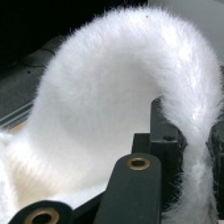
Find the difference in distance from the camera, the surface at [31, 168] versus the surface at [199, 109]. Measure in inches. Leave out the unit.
4.8
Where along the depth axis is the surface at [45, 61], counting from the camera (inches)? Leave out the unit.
70.8
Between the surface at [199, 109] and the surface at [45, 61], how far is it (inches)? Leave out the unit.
70.2
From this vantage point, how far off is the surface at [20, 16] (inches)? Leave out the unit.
58.3
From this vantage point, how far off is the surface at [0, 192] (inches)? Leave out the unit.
7.9
